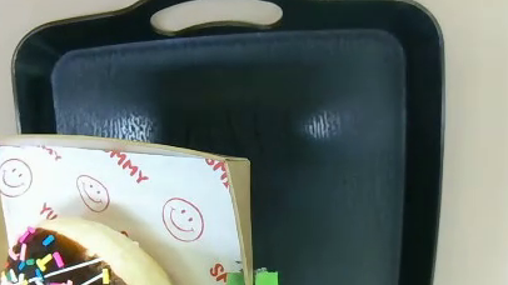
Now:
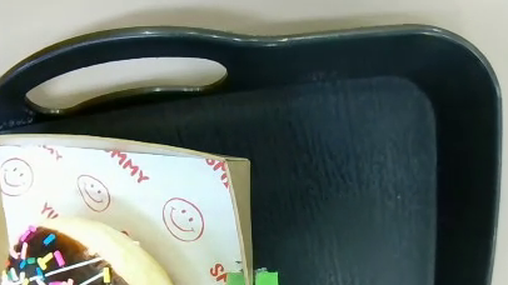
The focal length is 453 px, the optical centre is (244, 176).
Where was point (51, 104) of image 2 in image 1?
[164, 28]
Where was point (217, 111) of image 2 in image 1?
[273, 43]
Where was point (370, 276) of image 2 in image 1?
[363, 164]
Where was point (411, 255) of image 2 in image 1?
[390, 151]
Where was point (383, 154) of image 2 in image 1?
[373, 79]
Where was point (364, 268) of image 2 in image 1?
[359, 157]
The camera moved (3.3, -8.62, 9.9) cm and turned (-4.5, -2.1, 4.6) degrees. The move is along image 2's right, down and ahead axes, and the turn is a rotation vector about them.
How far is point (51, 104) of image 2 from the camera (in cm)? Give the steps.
Match in image 1: (164, 28)
Lens distortion: too large to triangulate
Depth by eye ≈ 18.5 cm
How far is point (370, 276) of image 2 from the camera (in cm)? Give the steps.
Match in image 1: (363, 164)
Lens distortion: too large to triangulate
Depth by eye ≈ 20.4 cm
